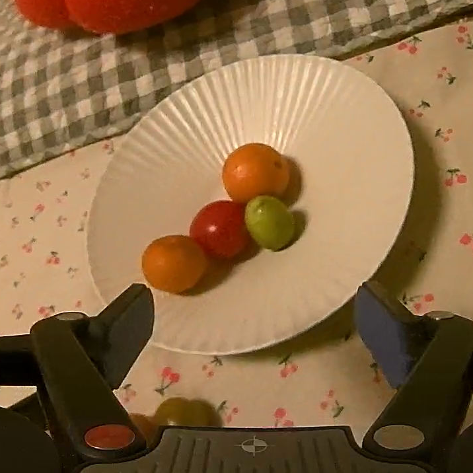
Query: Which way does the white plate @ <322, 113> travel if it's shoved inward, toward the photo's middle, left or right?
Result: left
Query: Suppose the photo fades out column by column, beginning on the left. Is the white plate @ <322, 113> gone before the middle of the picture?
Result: no
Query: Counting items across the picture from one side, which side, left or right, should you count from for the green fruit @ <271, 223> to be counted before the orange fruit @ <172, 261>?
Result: right
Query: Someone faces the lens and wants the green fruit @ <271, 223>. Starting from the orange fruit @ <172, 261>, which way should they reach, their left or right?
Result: left
